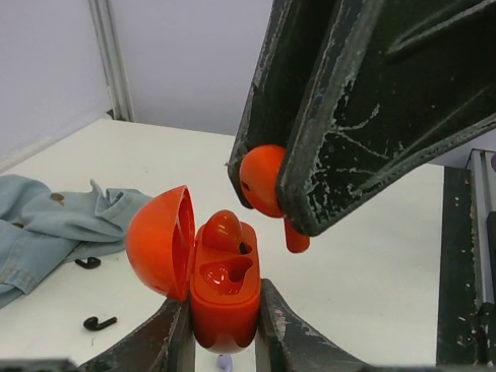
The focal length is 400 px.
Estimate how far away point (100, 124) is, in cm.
84.4
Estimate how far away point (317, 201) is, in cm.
7.6
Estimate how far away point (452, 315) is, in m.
0.40
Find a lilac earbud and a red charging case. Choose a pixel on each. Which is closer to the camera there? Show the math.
Lilac earbud: pixel (225, 363), depth ≈ 35.2 cm
Red charging case: pixel (213, 264), depth ≈ 11.9 cm
Compare the depths: 11.9 < 35.2
Answer: red charging case
